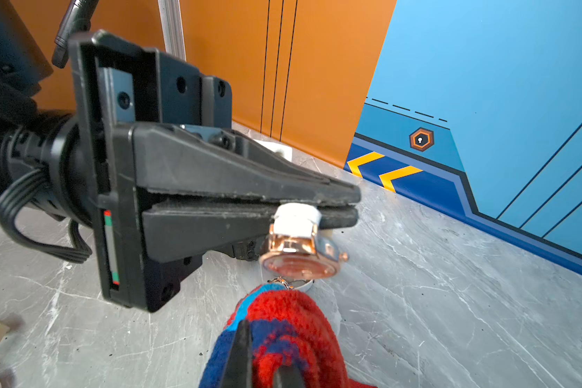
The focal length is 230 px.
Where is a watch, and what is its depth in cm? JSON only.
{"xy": [301, 254], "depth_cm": 7.8}
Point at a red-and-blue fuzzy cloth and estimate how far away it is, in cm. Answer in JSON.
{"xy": [292, 333], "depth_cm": 7.9}
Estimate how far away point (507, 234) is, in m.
0.47
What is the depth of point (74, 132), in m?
0.10
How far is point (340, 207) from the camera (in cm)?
9.1
